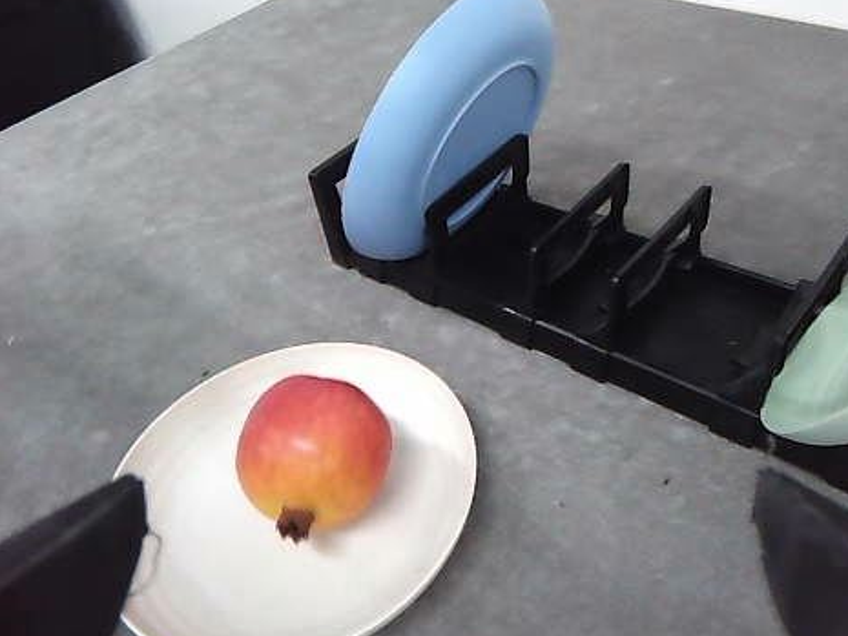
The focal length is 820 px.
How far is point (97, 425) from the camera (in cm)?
51.9
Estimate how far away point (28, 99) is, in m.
1.675
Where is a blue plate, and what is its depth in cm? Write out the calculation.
Location: (467, 86)
Endpoints: (345, 227), (544, 7)
Apparent span = √((544 - 345)² + (227 - 7)²) = 297 px
True span ≈ 18.0 cm
Distance from the camera = focal length × true span / apparent span = 820 × 18.0 / 297 = 49.7 cm
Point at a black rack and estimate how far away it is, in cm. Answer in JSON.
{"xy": [662, 321], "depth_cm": 50.6}
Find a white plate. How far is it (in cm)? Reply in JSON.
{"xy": [228, 596], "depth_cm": 40.9}
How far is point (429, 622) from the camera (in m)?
0.387
